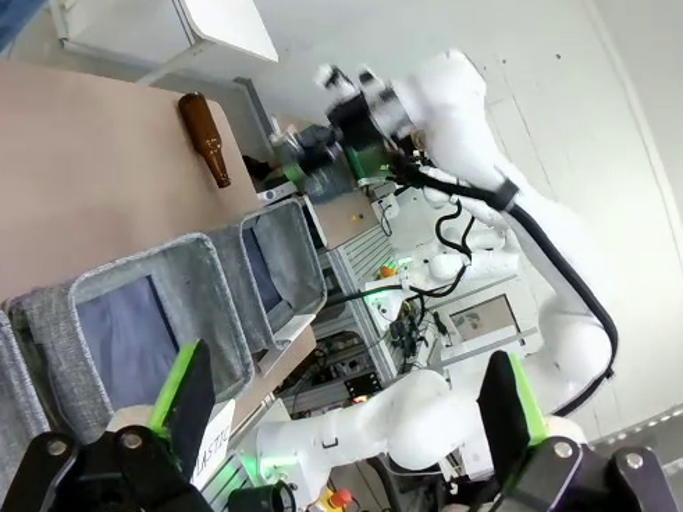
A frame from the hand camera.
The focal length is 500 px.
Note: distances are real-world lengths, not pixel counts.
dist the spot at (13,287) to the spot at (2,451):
0.215 m
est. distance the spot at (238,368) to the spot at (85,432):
0.372 m
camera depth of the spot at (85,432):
0.440 m
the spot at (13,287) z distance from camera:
0.505 m
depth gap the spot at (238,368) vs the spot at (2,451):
0.436 m
